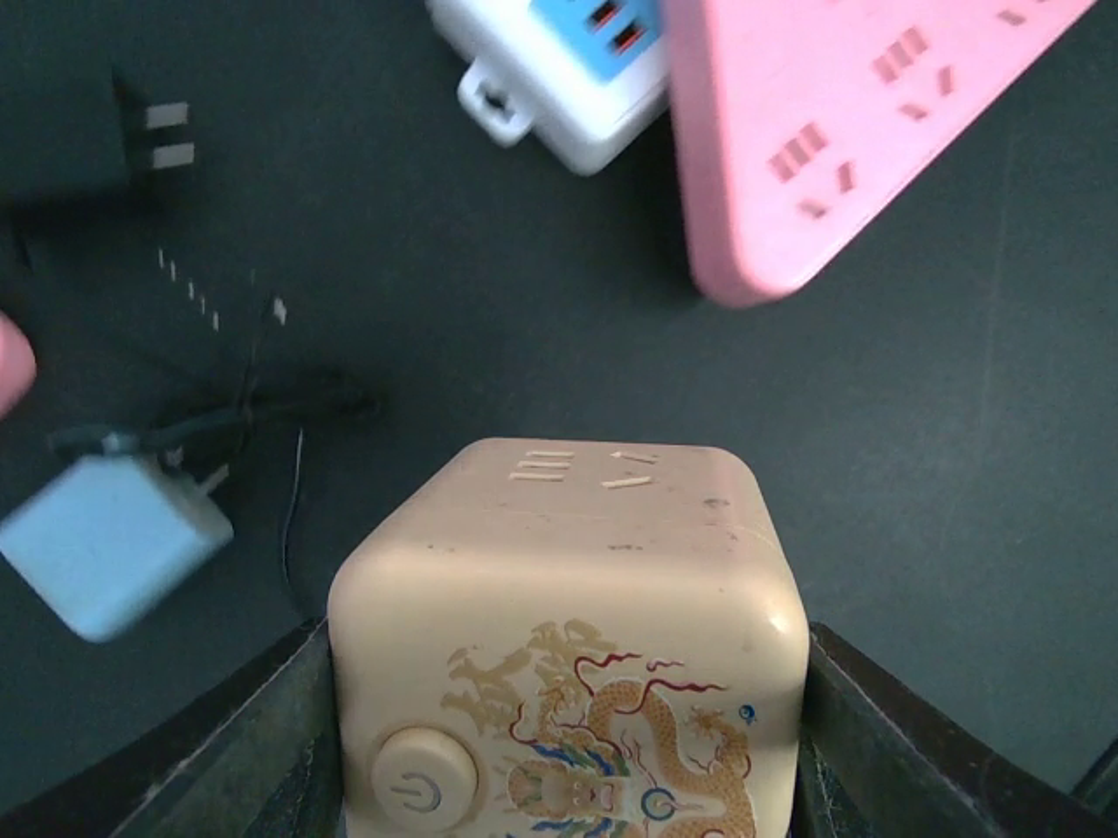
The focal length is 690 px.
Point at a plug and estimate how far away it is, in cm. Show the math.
Pixel: (75, 135)
Edges: (82, 78), (100, 192)
Span in pixels = sqrt((100 - 82)^2 + (192 - 78)^2) = 115 px
Actual span: about 3.4 cm
Distance from the camera = focal length * actual span / span in pixels = 690 * 3.4 / 115 = 20.4 cm
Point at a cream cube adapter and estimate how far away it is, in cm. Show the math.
Pixel: (568, 632)
Edges: (331, 638), (807, 638)
Span in pixels = 807 - 331 = 476 px
Actual span: about 5.6 cm
Distance from the camera = focal length * actual span / span in pixels = 690 * 5.6 / 476 = 8.1 cm
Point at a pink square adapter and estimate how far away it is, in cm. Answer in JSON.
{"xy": [813, 105], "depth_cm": 18.6}
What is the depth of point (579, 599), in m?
0.076
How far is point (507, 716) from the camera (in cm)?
7.9
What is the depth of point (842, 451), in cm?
23.7
